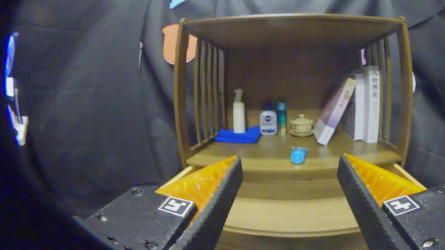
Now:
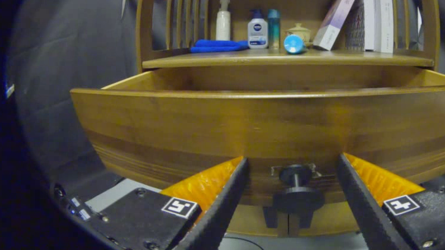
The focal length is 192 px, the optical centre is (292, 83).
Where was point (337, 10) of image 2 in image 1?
[333, 112]
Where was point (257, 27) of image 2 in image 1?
[267, 118]
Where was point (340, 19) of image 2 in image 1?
[335, 121]
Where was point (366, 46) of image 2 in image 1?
[356, 137]
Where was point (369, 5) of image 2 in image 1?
[360, 103]
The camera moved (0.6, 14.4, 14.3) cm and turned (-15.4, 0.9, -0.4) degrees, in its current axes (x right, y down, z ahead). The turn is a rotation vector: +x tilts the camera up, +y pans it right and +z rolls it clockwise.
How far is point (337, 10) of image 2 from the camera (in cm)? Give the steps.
Match in image 1: (333, 112)
Lens distortion: too large to triangulate
Depth by eye ≈ 41.4 cm
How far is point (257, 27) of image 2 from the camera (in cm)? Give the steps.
Match in image 1: (267, 118)
Lens distortion: too large to triangulate
Depth by eye ≈ 54.9 cm
